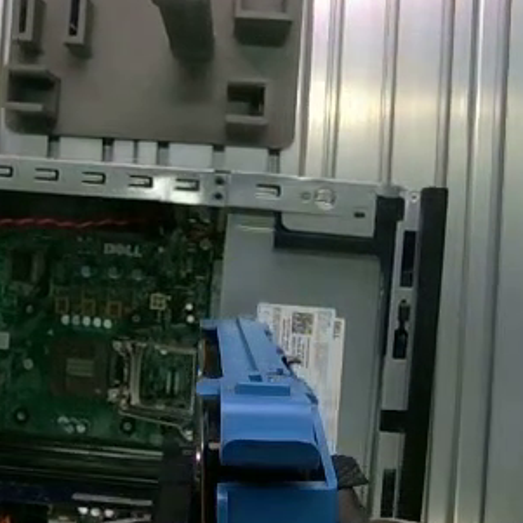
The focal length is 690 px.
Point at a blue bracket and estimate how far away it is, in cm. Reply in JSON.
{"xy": [277, 485], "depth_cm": 12.2}
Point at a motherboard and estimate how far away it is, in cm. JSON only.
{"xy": [30, 355], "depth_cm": 47.8}
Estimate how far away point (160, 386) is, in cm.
47.3
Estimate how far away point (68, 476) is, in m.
0.469
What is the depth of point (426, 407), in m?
0.317
